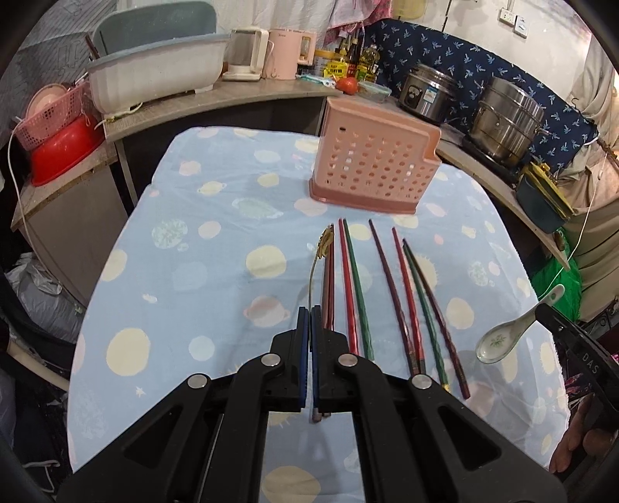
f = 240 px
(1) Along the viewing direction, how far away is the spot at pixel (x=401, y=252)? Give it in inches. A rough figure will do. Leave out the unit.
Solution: 12
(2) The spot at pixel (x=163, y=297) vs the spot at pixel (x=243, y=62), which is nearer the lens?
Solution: spot at pixel (x=163, y=297)
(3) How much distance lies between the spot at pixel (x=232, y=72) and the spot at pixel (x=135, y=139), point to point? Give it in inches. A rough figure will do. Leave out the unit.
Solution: 19
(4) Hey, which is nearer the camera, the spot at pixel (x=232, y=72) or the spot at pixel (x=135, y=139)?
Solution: spot at pixel (x=135, y=139)
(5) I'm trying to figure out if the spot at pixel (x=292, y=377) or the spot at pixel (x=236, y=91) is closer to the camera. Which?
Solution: spot at pixel (x=292, y=377)
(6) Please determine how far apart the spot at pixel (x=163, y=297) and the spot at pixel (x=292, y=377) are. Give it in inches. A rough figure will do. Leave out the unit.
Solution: 8
